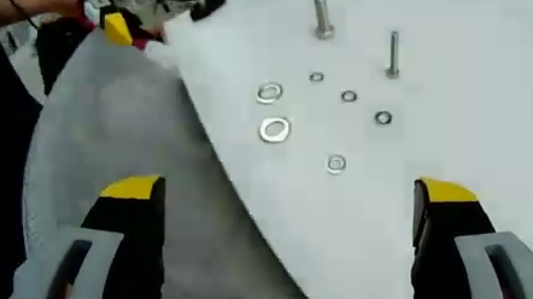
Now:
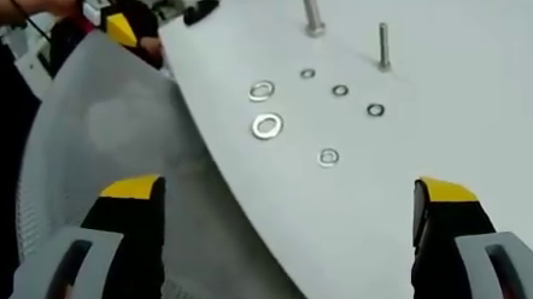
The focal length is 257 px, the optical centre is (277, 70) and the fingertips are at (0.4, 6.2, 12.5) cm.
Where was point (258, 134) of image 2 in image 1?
[265, 137]
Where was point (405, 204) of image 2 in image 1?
[406, 208]
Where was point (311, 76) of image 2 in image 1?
[320, 80]
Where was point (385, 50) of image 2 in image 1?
[395, 57]
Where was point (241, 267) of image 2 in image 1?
[242, 265]
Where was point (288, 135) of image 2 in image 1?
[296, 140]
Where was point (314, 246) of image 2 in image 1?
[316, 256]
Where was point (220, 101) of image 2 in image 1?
[226, 102]
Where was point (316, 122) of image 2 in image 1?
[324, 127]
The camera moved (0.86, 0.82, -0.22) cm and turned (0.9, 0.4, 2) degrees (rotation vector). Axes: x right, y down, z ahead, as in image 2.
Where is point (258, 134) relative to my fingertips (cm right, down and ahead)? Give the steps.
Same point in image 1: (265, 137)
Lens distortion: small
With the camera's turn undone = (265, 137) rotated by (-0.9, -0.4, -2) degrees = (266, 142)
Parallax in x = 266 - 258 = 8 px, too small to triangulate
Estimated depth: about 26.8 cm
Right of the camera: about -2.1 cm
Down from the camera: about 6.8 cm
Offset = (right, down, depth) - fingertips = (-2.1, 6.8, 26.8) - (0.4, 6.2, 12.5) = (-2.5, 0.6, 14.3) cm
Would closing now pinch that exact spot? no
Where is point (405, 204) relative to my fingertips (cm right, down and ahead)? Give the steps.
Same point in image 1: (406, 208)
Lens distortion: too large to triangulate
Estimated depth: about 16.4 cm
Right of the camera: about 10.1 cm
Down from the camera: about 10.5 cm
Offset = (right, down, depth) - fingertips = (10.1, 10.5, 16.4) - (0.4, 6.2, 12.5) = (9.7, 4.3, 3.9) cm
Would closing now pinch that exact spot? no
